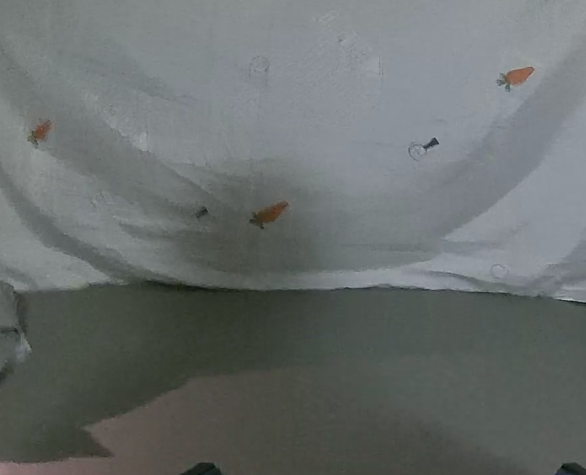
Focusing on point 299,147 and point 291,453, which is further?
point 299,147

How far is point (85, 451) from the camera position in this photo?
1.624 feet

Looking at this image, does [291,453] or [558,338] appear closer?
[291,453]

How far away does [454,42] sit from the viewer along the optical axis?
0.752m

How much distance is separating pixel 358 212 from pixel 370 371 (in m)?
0.292

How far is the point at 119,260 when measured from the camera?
0.883 metres

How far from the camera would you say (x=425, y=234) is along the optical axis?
85.0 centimetres

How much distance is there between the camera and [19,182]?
84.2cm

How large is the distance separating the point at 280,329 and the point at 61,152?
0.508 m

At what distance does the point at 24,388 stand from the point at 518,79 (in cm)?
90.2

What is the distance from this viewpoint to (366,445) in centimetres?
51.4

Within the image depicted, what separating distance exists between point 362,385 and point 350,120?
1.377 ft

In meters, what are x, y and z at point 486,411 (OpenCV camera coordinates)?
(0.238, 0.215, 0.559)

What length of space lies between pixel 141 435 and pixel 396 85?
24.89 inches

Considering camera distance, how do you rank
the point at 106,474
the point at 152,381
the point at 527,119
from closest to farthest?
the point at 106,474
the point at 152,381
the point at 527,119

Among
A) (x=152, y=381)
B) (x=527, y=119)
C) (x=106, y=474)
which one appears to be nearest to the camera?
(x=106, y=474)

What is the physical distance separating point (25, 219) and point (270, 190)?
487 millimetres

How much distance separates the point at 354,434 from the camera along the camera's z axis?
0.531 meters

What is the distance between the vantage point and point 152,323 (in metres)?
0.774

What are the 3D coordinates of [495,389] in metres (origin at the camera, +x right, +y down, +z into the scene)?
(0.266, 0.199, 0.599)

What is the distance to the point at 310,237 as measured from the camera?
856 millimetres

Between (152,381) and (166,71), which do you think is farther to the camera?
(166,71)

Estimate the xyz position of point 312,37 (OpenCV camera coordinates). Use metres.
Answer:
(0.018, -0.325, 0.764)
